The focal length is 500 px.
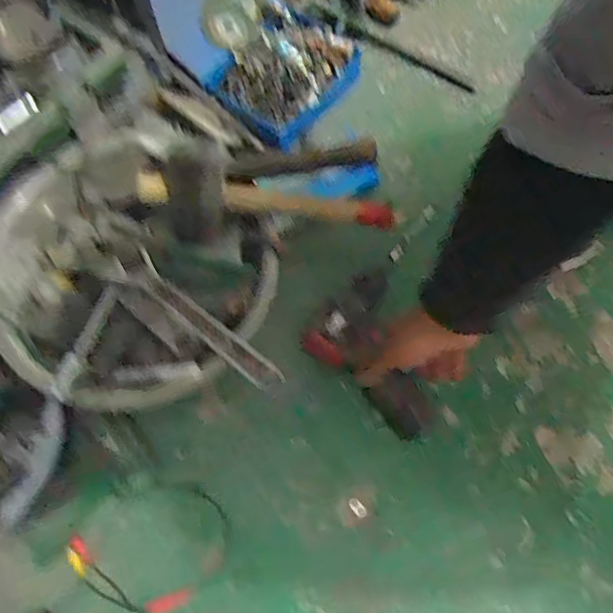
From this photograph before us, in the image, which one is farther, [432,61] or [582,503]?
[432,61]

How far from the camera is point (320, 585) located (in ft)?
1.913

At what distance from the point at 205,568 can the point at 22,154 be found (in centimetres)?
55.0

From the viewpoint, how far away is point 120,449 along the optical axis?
59.3 centimetres

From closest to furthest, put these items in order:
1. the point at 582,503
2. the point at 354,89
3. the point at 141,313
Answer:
1. the point at 141,313
2. the point at 582,503
3. the point at 354,89

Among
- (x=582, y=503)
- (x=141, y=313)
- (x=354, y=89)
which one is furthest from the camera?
(x=354, y=89)

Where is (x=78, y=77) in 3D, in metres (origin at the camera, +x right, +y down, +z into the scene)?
(-0.302, -0.303, 0.668)

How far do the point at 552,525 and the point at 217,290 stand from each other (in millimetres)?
496

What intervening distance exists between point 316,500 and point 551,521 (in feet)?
0.950

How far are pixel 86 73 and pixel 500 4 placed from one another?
693mm

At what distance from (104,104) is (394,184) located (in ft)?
1.427

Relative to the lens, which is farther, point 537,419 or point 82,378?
point 537,419

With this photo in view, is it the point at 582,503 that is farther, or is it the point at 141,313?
the point at 582,503

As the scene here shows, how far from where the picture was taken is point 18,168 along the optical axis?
0.629m

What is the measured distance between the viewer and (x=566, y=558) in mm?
591

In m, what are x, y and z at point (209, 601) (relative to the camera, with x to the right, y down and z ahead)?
(-0.112, 0.340, 0.575)

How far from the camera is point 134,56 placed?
0.680 m

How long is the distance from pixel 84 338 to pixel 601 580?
0.666 metres

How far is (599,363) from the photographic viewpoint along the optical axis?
2.187 ft

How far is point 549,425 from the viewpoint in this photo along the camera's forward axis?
2.087 ft

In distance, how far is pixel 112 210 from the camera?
63.6 centimetres

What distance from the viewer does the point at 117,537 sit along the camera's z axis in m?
0.597

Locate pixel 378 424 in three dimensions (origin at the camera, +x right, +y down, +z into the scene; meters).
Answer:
(0.094, 0.154, 0.648)
